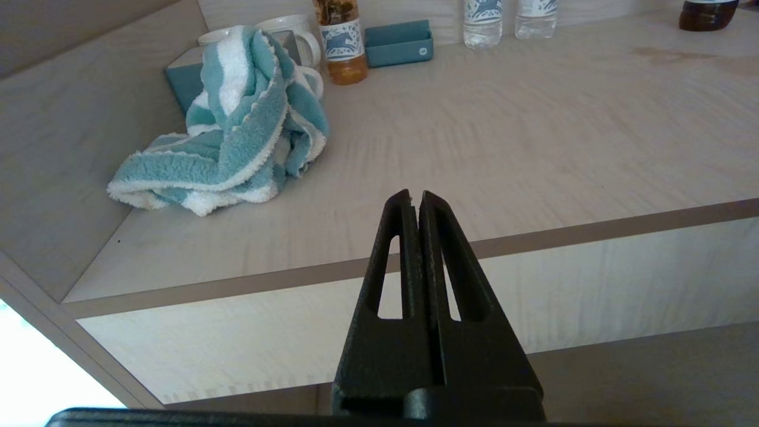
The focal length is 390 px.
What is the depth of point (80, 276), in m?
0.327
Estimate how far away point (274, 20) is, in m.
0.624
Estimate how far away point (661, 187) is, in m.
0.322
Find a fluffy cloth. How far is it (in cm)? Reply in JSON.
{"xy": [254, 140], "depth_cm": 33.3}
